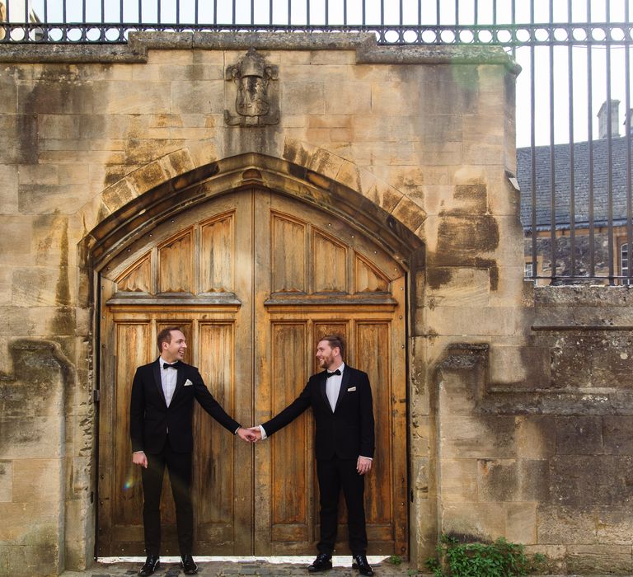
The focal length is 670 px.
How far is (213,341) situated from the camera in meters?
5.96

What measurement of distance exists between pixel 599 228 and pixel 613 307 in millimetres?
14522

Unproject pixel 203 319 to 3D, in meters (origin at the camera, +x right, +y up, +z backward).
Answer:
(-1.00, -0.27, -5.93)

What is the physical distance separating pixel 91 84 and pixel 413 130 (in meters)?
2.71

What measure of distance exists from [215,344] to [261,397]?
625mm

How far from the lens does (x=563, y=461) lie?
5.46 m

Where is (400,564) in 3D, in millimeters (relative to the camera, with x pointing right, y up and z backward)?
(719, -2347, -5723)

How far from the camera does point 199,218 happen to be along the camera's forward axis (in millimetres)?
6016

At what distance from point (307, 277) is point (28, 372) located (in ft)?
8.00

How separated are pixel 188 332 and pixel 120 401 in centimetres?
84

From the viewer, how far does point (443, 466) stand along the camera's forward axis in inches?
216

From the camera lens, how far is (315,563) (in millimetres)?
5543

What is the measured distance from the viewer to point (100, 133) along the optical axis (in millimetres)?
5586

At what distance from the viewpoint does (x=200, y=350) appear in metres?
5.94

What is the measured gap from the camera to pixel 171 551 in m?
5.89

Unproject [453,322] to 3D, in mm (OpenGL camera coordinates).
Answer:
(1142, -285, -5594)

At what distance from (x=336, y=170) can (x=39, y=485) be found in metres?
3.53

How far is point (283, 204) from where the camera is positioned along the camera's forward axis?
6055 millimetres
